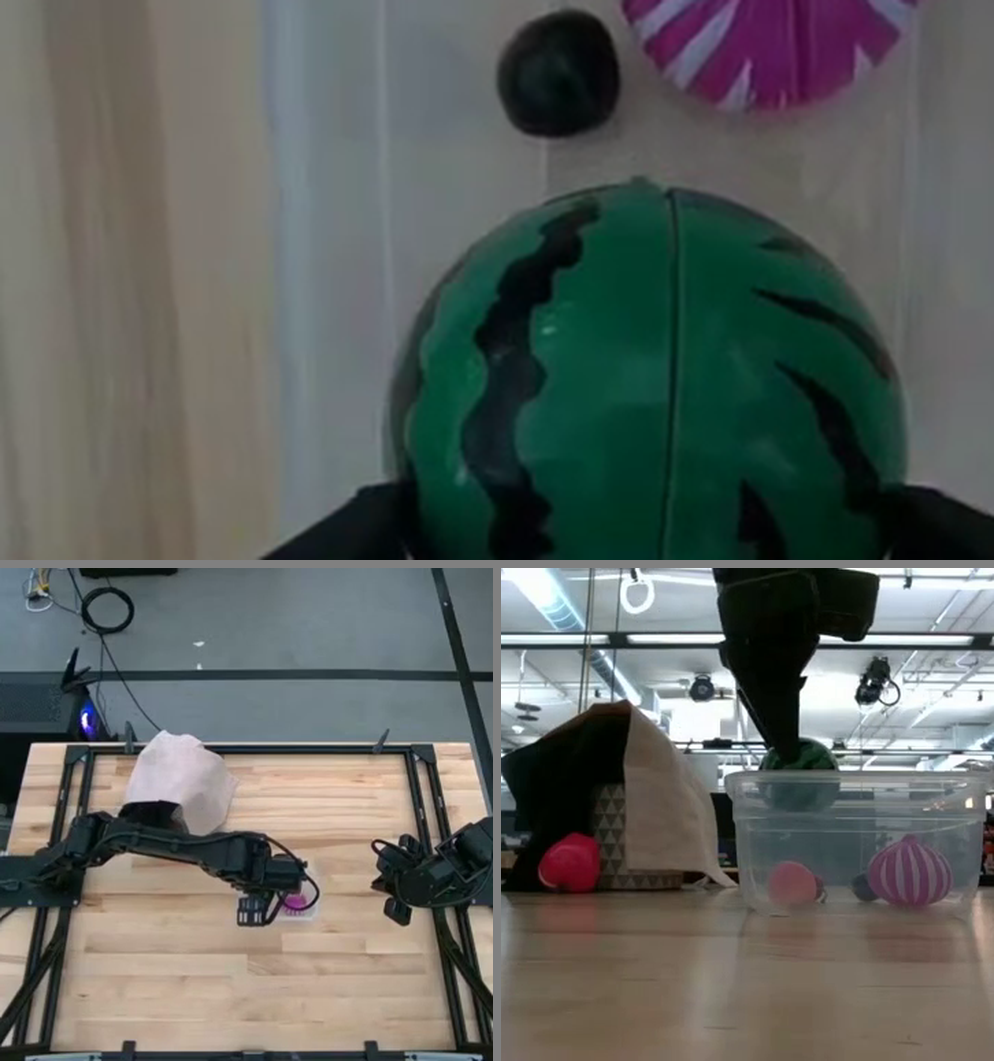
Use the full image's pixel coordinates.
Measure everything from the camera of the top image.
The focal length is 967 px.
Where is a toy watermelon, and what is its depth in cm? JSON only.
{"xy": [647, 443], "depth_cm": 9.1}
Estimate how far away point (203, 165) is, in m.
0.22
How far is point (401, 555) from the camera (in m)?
0.10
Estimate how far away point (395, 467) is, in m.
0.10
